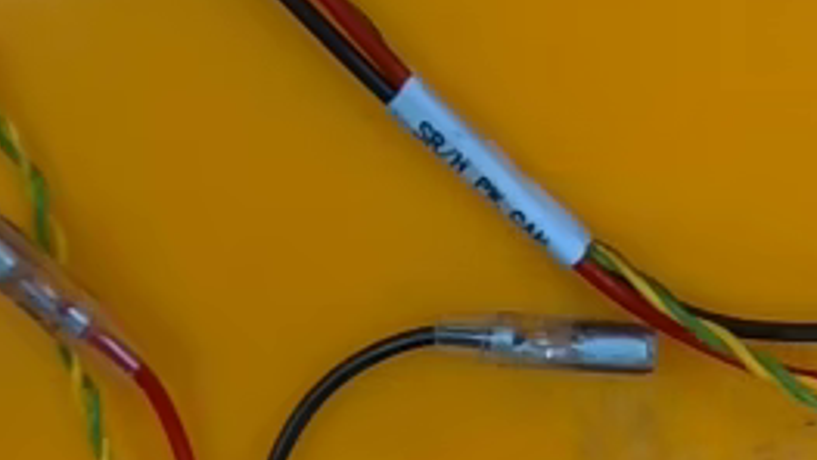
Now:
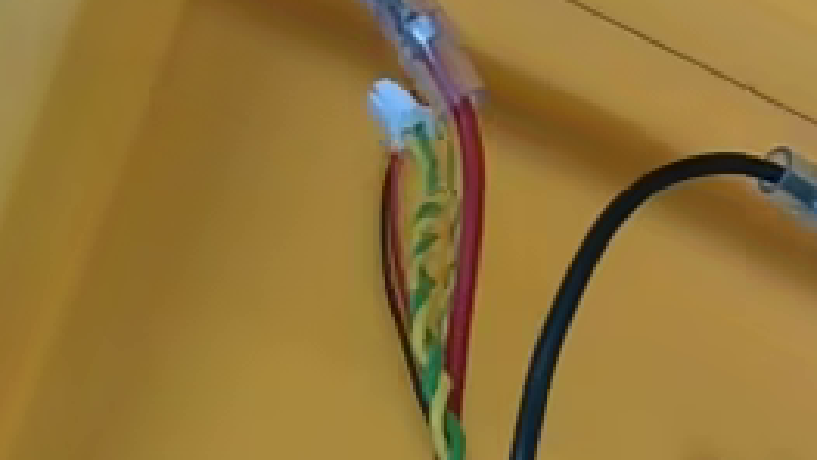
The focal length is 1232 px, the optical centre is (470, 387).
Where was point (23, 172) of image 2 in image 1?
out of view
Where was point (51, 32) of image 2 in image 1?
out of view
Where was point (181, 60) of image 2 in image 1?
out of view
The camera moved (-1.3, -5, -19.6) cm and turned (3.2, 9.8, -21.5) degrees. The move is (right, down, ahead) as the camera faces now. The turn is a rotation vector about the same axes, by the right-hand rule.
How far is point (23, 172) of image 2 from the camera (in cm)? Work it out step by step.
Same point in image 1: out of view, so can't triangulate
Estimated depth ≈ 23.7 cm
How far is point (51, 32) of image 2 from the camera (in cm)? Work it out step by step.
Same point in image 1: out of view, so can't triangulate
Estimated depth ≈ 22.8 cm
